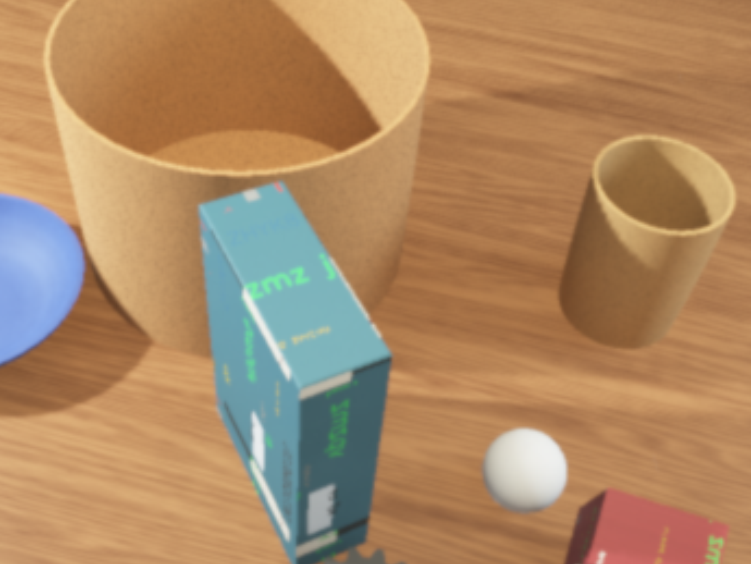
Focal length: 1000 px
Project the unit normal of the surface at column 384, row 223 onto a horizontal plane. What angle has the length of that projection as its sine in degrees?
89 deg
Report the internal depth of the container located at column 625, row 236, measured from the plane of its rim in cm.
9.3 cm
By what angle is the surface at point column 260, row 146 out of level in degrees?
0 deg
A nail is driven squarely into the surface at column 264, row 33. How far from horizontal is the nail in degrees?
1 deg
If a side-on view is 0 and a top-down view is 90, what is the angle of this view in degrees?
49 deg
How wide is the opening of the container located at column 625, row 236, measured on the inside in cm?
6.8 cm
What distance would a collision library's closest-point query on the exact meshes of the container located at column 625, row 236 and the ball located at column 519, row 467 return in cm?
8.9 cm
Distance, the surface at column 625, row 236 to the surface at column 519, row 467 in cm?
12.7 cm
